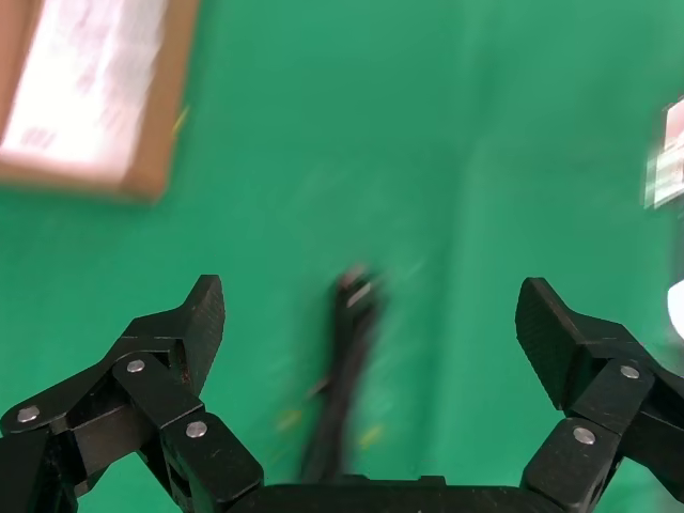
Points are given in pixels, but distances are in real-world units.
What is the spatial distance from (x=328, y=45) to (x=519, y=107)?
16.6 cm

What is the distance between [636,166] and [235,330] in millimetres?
342

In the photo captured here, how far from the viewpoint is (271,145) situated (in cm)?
39.1

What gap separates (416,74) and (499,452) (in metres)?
0.30

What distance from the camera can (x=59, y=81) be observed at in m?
0.41

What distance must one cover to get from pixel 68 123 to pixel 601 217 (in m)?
0.45

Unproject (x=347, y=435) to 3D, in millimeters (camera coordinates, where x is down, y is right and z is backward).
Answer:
(139, 5, -359)

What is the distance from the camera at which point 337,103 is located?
0.39 m

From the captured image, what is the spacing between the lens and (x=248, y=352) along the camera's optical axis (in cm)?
37.7

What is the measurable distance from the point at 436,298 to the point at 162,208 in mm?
239

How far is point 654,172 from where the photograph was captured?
0.35m

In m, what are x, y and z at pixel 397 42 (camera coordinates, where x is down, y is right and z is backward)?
(-0.178, 0.046, -0.387)

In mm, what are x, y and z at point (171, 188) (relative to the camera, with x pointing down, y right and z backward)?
(-58, -145, -397)

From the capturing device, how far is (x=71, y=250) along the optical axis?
0.40 m

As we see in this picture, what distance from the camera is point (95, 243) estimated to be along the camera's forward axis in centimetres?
39.4

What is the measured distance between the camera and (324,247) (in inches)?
14.86

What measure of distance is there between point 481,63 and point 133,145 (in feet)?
0.96

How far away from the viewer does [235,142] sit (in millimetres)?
395
